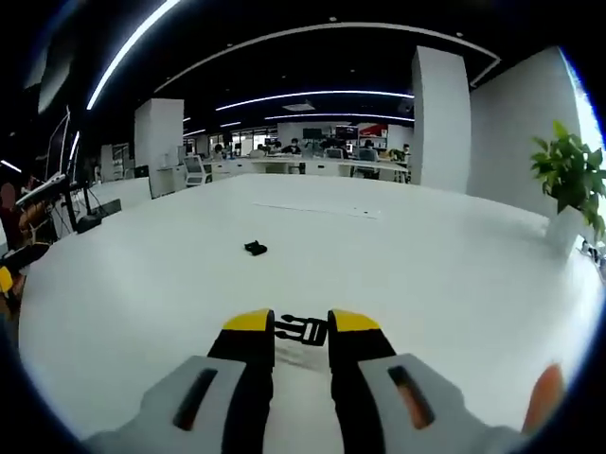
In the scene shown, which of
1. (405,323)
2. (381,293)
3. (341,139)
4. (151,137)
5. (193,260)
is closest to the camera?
(405,323)

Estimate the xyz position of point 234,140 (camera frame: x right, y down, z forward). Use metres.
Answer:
(-1.885, -2.371, 4.985)

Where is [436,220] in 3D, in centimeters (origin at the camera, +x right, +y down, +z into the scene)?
(28.9, -1.0, 36.2)

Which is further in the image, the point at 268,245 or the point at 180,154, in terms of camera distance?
the point at 180,154

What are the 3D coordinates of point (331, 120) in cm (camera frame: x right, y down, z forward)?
(81.4, -287.7, 489.8)

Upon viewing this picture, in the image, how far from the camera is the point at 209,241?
276mm

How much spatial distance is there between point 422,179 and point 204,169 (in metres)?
3.199

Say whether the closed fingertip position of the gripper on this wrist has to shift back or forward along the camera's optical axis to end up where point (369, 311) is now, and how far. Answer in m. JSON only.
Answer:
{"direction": "forward", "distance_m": 0.024}

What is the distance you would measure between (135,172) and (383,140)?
6.370 m

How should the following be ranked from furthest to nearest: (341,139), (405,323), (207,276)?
(341,139)
(207,276)
(405,323)

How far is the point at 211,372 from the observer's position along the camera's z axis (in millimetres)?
50

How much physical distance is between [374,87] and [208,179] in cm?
405.4

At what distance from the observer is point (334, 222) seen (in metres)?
0.351

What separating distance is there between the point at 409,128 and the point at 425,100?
120.67 inches

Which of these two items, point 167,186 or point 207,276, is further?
point 167,186

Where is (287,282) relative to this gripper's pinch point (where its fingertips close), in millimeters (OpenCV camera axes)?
(-26, 2, 66)

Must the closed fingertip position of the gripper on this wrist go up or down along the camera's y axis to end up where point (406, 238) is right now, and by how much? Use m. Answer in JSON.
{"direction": "up", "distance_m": 0.034}

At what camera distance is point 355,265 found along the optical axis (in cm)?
22.2

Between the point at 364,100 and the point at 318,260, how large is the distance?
5.623 meters

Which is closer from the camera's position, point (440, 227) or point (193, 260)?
point (193, 260)

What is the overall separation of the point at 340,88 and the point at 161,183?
15.760 ft

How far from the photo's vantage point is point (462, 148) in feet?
5.844

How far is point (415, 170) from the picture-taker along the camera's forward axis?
96.66 inches

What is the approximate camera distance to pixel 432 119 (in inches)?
72.23

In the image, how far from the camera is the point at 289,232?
0.312m

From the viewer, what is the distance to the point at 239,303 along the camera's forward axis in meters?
0.162

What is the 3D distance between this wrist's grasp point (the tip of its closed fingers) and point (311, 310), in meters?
0.033
